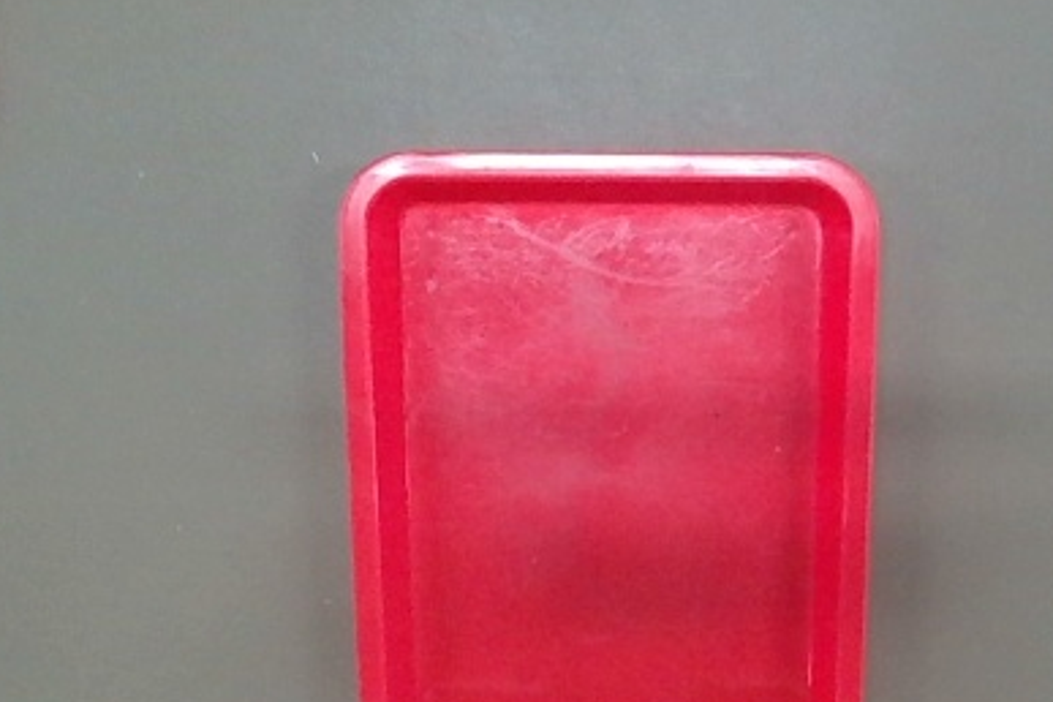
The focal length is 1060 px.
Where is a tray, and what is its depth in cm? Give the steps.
Location: (374, 474)
Edges: (352, 473), (872, 473)
Apparent size = 872 - 352 = 520 px
Physical size ≈ 26.7 cm
Depth = focal length · physical size / apparent size = 1060 · 26.7 / 520 = 54.4 cm
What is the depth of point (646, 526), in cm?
56.7
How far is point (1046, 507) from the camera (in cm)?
56.7
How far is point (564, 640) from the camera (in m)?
0.578
